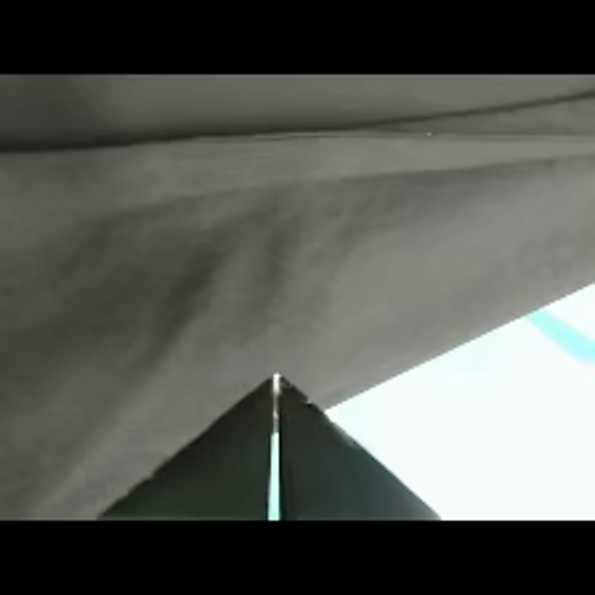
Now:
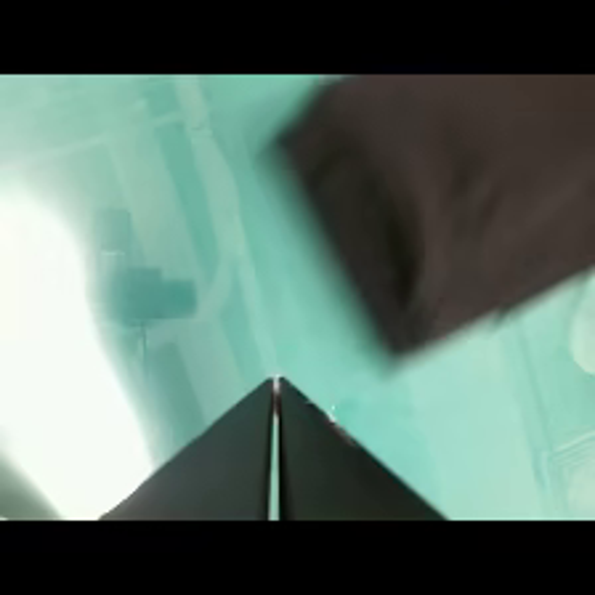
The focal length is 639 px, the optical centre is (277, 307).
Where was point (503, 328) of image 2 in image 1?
[418, 227]
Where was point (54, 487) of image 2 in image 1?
out of view
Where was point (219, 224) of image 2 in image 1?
out of view
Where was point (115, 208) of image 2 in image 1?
out of view
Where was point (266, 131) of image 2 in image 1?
out of view
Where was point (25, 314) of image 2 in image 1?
out of view
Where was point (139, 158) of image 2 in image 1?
out of view
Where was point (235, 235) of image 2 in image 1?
out of view
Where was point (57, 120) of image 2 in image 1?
out of view
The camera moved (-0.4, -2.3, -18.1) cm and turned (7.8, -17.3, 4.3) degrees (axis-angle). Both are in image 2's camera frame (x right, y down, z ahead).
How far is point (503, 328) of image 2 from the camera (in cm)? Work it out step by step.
In image 1: (418, 227)
Lens distortion: small
With the camera's turn undone = (418, 227) rotated by (-7.8, 17.3, -4.3) degrees = (635, 291)
Disparity in x = 635 − 503 = 132 px
Pixels from centre = 635 − 277 = 358 px
Depth = (focal length × move right − pixels from centre × move ahead) ÷ disparity = (639 × (-0.4) − 358 × (-18.1)) ÷ 132 = (-255.6 − (-6479.8)) ÷ 132 = 6224.2 ÷ 132 = 47.2 cm
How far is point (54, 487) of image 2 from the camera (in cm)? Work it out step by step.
In image 1: out of view, so can't triangulate
Depth ≈ 40.7 cm
